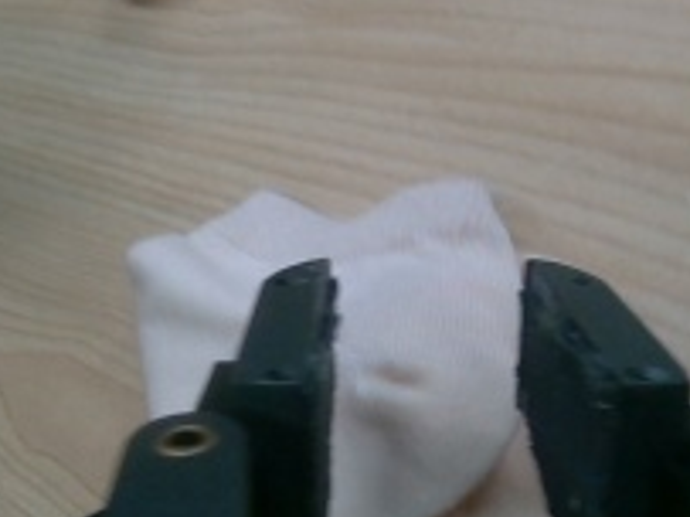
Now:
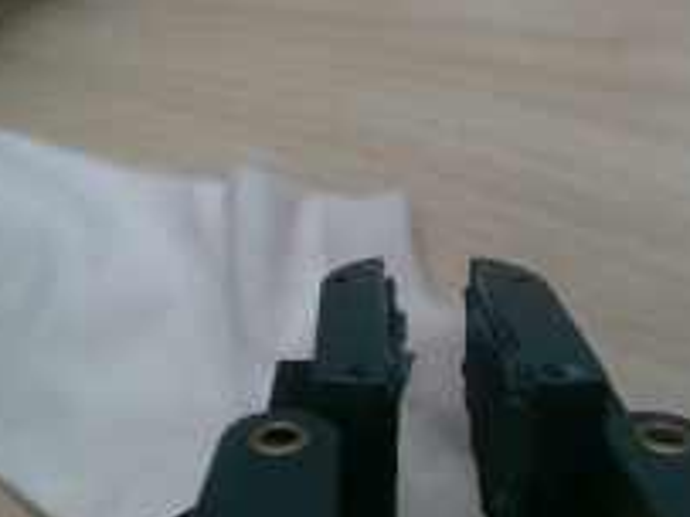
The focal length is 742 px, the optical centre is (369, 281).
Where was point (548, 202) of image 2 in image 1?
out of view
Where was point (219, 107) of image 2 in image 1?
[314, 169]
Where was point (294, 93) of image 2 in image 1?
[394, 153]
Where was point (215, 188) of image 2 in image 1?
hidden
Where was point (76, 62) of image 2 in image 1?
[166, 117]
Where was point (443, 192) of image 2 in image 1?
hidden
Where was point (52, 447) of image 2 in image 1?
out of view
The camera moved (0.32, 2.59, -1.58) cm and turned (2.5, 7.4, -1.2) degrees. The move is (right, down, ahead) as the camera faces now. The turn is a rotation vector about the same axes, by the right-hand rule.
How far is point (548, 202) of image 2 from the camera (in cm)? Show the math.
In image 1: out of view, so can't triangulate
Depth by eye ≈ 15.3 cm
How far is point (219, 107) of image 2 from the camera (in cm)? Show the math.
In image 1: (314, 169)
Lens distortion: small
Without the rotation = (314, 169) rotated by (-2.5, -7.4, 1.2) degrees = (219, 198)
Disparity in y = 198 - 107 = 91 px
Pixels from centre = 198 - 281 = -83 px
Depth = (focal length × move down - pixels from centre × move ahead) / disparity = (742 × 2.59 - (-83) × (-1.58)) / 91 = (1921.78 - 131.14) / 91 = 1790.64 / 91 = 19.7 cm
